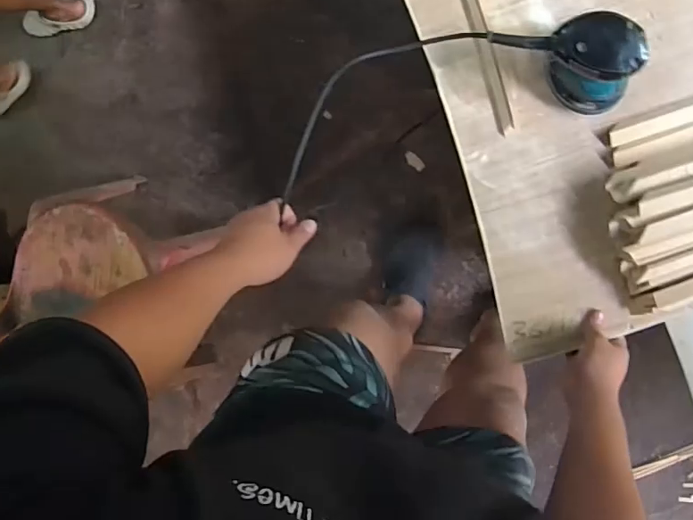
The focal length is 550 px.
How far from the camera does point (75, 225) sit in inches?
39.19

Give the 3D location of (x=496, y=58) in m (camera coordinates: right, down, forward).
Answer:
(0.201, -0.245, 0.650)

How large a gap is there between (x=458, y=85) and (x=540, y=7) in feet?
0.511

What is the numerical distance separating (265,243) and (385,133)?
739 mm

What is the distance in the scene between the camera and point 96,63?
1426 mm

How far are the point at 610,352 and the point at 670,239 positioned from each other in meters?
0.149

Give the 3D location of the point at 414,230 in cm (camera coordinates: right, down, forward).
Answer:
(15.9, -6.6, 127.0)

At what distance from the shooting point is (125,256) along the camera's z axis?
3.156ft

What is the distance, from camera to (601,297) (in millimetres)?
663

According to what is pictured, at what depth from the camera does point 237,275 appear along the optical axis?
21.23 inches

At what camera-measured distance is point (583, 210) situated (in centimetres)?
65.6

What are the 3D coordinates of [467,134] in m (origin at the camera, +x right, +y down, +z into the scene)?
(0.161, -0.155, 0.689)

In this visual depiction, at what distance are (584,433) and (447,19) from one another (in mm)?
528

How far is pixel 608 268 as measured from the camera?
65.3cm

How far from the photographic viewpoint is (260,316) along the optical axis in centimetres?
139.5

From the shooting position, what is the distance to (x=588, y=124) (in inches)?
25.06
